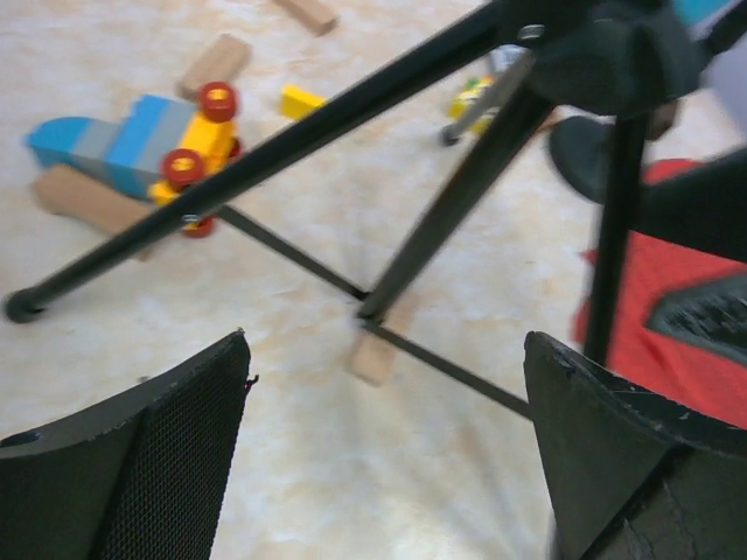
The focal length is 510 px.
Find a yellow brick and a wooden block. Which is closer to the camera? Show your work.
Yellow brick: pixel (298, 102), depth ≈ 40.8 cm
Wooden block: pixel (78, 197), depth ≈ 30.9 cm
Depths: 30.9 < 40.8
Closer: wooden block
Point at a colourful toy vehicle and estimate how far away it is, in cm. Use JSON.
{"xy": [151, 154], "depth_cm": 31.8}
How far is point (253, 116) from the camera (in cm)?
41.4
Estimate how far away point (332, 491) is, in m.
0.30
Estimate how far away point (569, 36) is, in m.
0.14
